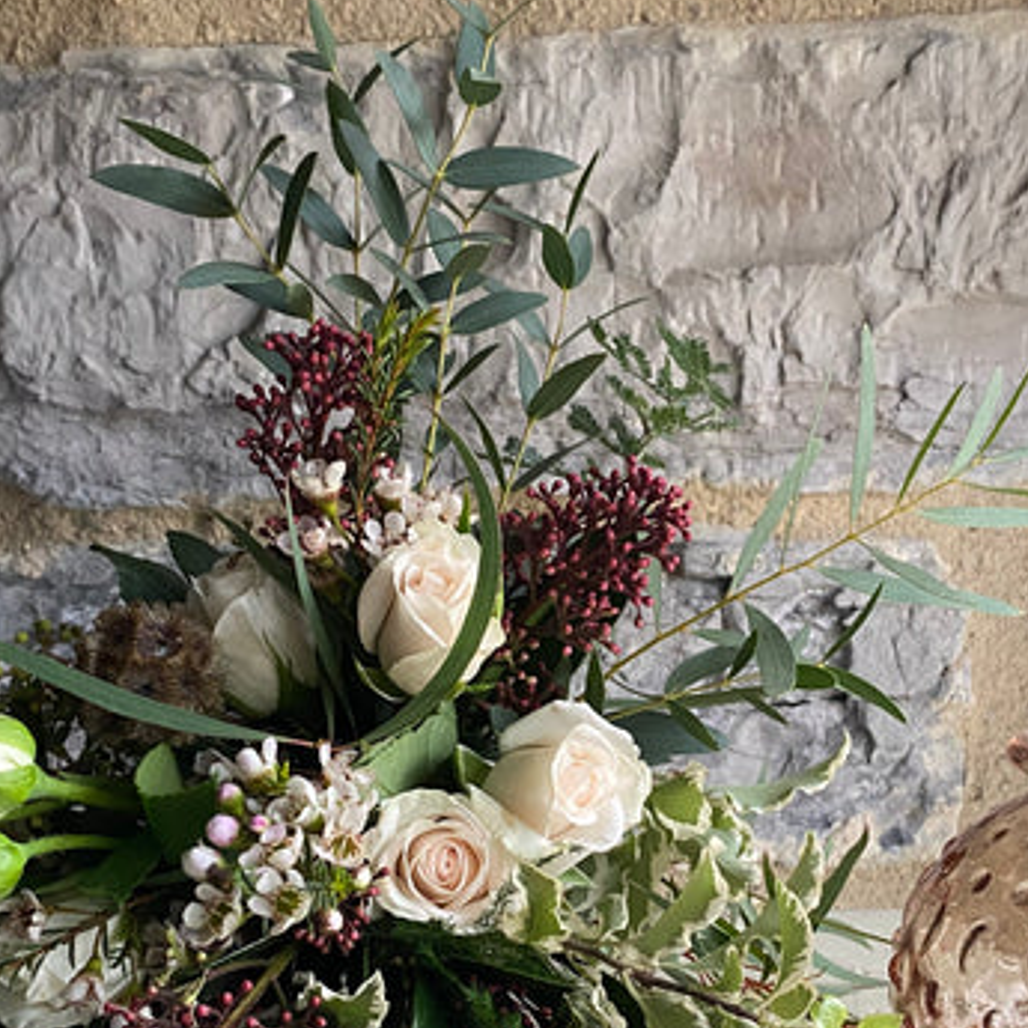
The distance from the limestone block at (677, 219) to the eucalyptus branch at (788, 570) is 27.9 cm.
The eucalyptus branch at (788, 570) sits 88.1 cm from the camera.
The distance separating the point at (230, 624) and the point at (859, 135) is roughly 36.3 cm.
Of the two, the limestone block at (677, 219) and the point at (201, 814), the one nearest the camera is the point at (201, 814).
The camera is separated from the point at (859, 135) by 111.8 cm.
